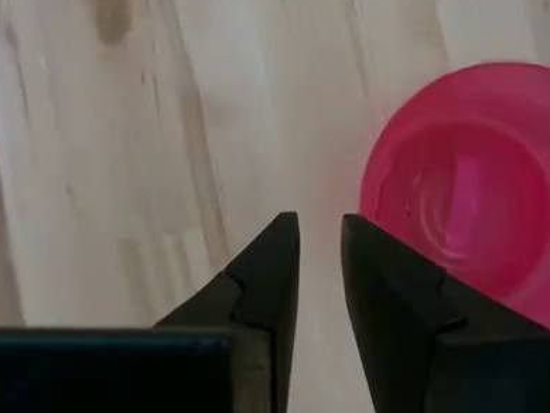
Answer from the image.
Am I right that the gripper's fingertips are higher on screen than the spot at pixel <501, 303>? yes
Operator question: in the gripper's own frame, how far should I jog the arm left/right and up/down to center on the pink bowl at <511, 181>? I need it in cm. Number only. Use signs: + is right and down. 9.9, 2.7
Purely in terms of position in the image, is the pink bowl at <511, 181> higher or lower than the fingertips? higher
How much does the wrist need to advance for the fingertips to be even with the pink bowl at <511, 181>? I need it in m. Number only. 0.105
